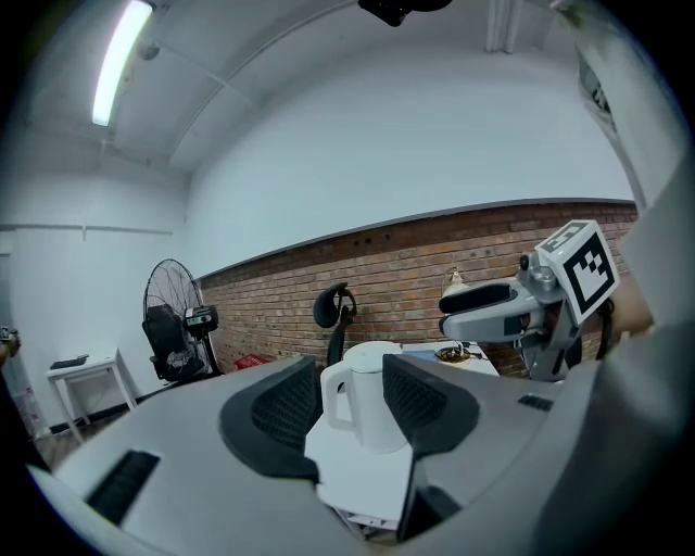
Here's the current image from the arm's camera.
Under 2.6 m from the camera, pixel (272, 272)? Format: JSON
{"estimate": true}
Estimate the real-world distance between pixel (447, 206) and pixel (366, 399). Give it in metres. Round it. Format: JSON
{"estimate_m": 0.8}
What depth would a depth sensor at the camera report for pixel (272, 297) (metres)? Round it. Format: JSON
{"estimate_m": 1.3}
